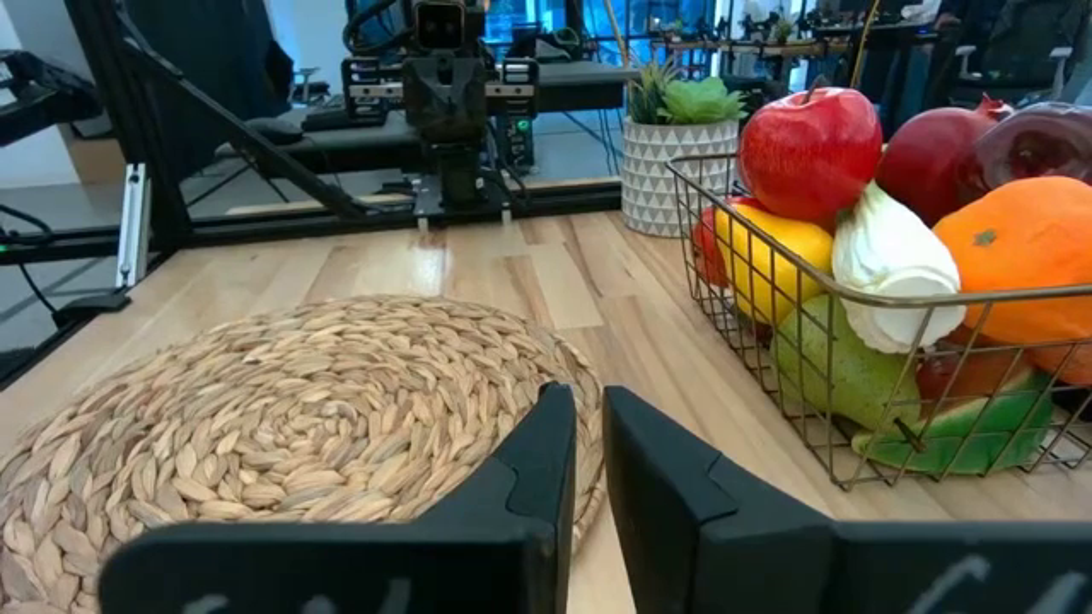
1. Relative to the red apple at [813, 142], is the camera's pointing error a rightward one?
no
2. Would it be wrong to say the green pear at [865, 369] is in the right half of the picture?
no
